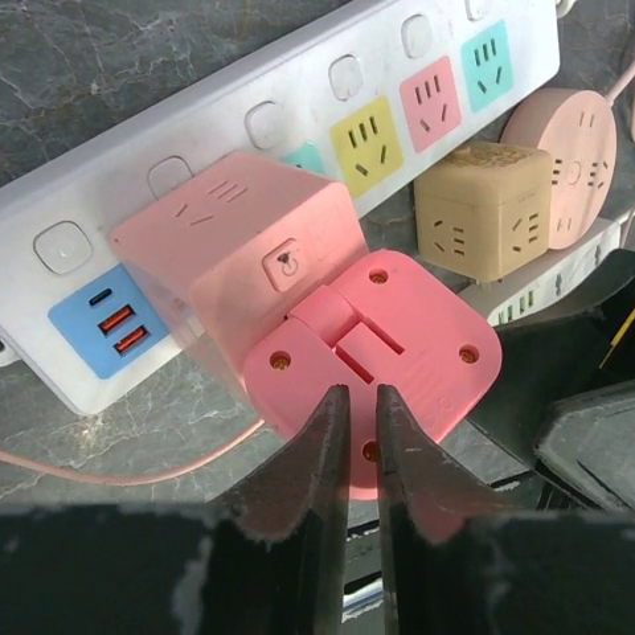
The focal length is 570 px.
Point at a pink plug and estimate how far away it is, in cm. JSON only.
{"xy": [381, 330], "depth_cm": 16.5}
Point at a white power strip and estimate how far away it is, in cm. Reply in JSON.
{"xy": [353, 99], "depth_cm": 23.6}
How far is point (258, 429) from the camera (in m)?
0.300
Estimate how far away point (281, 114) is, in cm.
21.7
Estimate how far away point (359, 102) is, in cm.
23.9
